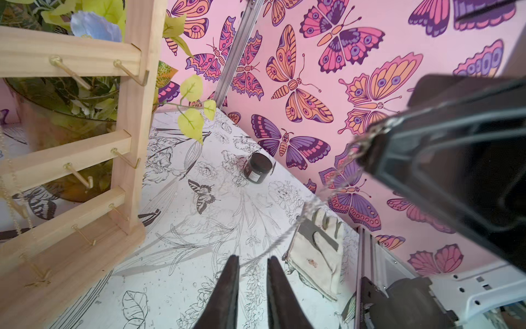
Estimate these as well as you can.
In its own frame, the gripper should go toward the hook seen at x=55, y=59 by 12.7 cm left and 8.9 cm up.
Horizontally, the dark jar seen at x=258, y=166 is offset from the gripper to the right.
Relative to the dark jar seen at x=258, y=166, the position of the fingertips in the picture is lower.
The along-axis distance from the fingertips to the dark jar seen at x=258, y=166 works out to 40.5 cm.
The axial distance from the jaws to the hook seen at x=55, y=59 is 7.0 cm.
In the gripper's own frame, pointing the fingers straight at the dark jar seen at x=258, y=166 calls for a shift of 1.2 cm right and 16.3 cm down.
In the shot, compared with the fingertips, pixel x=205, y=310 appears lower.
